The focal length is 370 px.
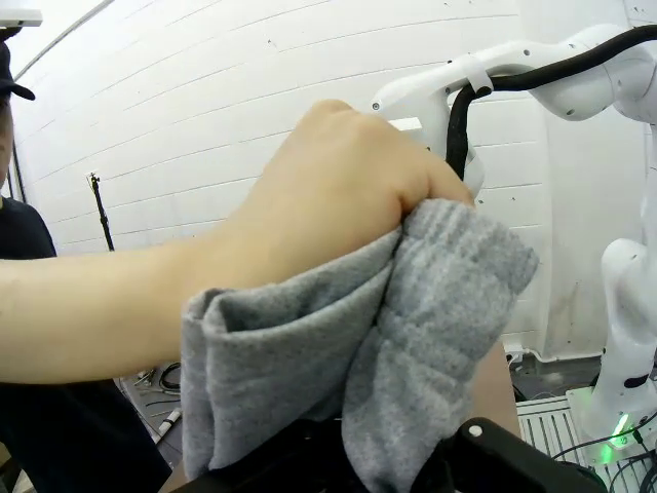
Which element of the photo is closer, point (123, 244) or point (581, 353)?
point (581, 353)

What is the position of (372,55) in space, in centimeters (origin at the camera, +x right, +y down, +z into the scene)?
(21.7, -94.1, 162.5)

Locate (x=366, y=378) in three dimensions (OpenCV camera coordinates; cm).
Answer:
(1.2, 3.8, 10.6)

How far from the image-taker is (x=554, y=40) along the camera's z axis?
1.329m

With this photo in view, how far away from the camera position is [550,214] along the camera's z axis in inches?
64.06

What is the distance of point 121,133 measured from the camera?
2.021 m

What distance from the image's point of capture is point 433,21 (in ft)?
4.903

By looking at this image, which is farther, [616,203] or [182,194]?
[182,194]

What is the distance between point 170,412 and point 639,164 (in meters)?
2.930

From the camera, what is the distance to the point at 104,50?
6.121 feet

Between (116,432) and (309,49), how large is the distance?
1786 mm

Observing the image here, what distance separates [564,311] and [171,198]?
2.341m

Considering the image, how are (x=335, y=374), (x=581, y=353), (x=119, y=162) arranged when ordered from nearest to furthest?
(x=335, y=374) → (x=581, y=353) → (x=119, y=162)

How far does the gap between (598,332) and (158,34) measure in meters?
3.108

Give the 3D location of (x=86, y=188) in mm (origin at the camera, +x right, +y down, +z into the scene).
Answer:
(-1696, -436, 2217)

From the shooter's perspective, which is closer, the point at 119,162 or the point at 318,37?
the point at 318,37

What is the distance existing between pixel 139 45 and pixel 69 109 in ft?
2.508

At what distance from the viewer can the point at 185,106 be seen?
189.0 cm

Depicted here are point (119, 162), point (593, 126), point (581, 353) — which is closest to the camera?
point (593, 126)

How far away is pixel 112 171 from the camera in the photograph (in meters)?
2.123

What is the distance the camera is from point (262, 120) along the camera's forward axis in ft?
5.991

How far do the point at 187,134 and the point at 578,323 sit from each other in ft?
8.066

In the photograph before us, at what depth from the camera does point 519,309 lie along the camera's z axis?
5.962ft
